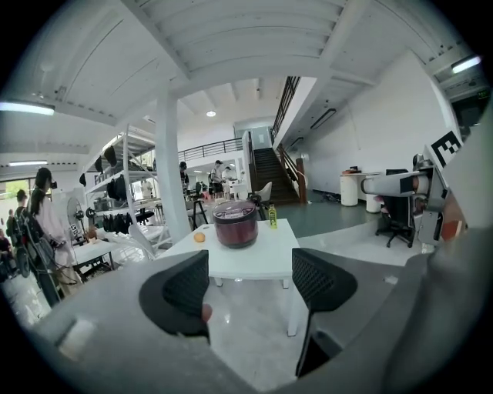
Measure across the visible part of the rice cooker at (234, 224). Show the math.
True size ≈ 21.6 cm
Opposite edges: (214, 226), (256, 222)
Size in the image = √((256 - 214)² + (226 - 222)²) = 42 px
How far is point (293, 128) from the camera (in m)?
3.338
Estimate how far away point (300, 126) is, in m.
3.543
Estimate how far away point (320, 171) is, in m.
3.972
